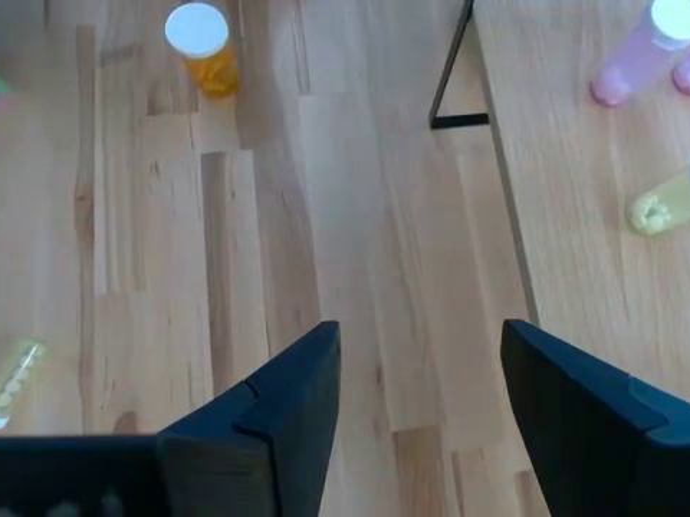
Check which of the point at [640, 201] and the point at [232, 29] is farther from the camera. Reply in plain English.
Answer:
The point at [232, 29], it's more distant.
Can you measure the point at [232, 29] to the point at [523, 415]? Reply in plain English.
Answer:
The distance is about 44.9 cm.
How far does the point at [647, 325] lie from the point of view of this shot? Reply in plain English.
Answer:
I'd estimate 23.1 cm.
How distant is the point at [523, 128] from the point at [640, 201]? Reply in plain English.
Answer:
They're about 7.4 cm apart.
Which lies at a shorter distance from the camera: the point at [523, 128] or the point at [150, 253]? Reply in plain English.
Answer:
That's the point at [523, 128].
